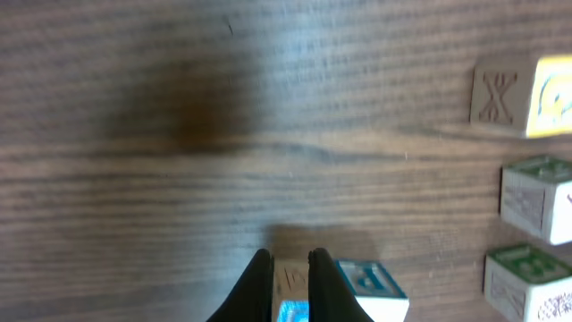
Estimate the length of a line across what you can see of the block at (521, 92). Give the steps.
Physical span ≈ 3.1 cm
Edges: (521, 57), (521, 136)
Span in pixels = 136 − 57 = 79 px
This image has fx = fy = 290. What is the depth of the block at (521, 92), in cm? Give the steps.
Distance = focal length × physical span ÷ span in pixels = 290 × 3.1 ÷ 79 = 11.4 cm
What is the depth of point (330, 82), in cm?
12.6
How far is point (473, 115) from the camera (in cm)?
14.0
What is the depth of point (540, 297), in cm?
14.2
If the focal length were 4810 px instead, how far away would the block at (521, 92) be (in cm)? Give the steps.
Distance = focal length × physical span ÷ span in pixels = 4810 × 3.1 ÷ 79 = 188.7 cm
